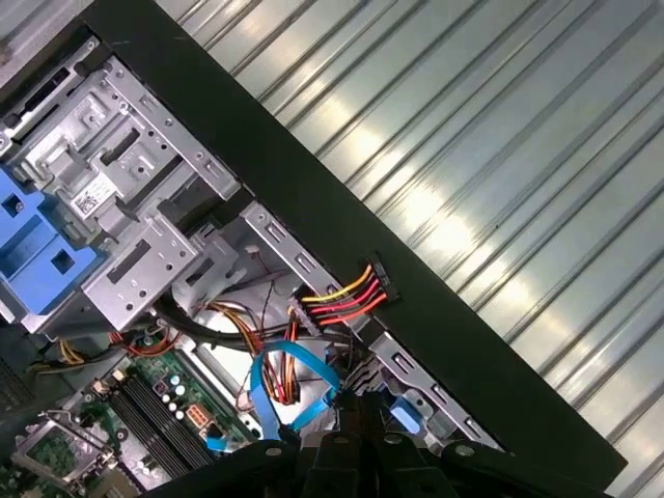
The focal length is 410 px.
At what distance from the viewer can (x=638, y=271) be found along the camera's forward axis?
0.362 m

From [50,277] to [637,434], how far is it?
454 mm

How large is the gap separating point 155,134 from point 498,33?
0.335 meters

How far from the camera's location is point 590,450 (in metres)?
0.187

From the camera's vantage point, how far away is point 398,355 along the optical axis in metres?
0.201

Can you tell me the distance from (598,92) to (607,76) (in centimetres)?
1.8

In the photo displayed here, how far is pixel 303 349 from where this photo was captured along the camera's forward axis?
254 mm

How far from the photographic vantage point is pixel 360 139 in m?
0.386

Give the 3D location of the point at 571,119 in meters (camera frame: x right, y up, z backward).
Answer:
(0.222, 0.124, -0.376)

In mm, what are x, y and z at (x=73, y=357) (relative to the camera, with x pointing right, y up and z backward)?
(-207, -83, -325)

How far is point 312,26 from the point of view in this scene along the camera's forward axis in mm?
397

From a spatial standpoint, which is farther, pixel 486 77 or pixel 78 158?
pixel 486 77

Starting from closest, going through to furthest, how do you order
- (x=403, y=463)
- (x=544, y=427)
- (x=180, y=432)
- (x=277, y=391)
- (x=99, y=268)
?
(x=403, y=463), (x=544, y=427), (x=99, y=268), (x=277, y=391), (x=180, y=432)

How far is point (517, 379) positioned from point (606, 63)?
0.346m

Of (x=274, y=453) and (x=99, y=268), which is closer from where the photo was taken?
(x=274, y=453)

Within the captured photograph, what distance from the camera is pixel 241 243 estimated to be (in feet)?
1.221

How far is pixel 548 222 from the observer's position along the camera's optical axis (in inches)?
14.56

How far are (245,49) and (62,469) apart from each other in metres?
0.416

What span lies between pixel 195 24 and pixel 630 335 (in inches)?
19.72

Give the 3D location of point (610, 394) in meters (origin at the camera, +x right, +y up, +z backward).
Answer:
(0.242, -0.122, -0.353)

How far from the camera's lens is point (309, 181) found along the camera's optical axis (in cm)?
20.5

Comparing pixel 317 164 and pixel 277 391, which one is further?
pixel 277 391

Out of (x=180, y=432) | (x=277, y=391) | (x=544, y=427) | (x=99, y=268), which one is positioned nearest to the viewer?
(x=544, y=427)
